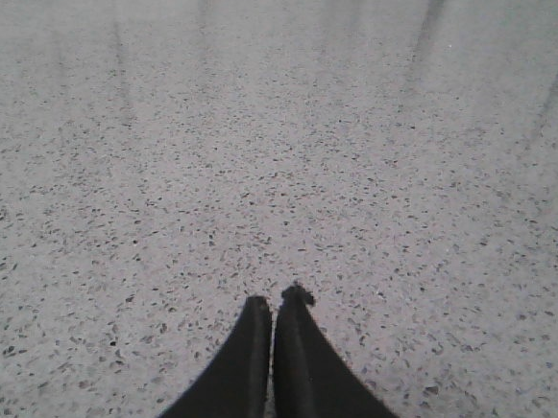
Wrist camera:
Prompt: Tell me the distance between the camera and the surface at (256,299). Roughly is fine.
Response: 11 cm

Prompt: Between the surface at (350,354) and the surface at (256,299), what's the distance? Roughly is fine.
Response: 7 cm

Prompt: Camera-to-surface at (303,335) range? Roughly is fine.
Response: 9 cm

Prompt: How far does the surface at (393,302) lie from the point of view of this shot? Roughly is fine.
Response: 18 cm

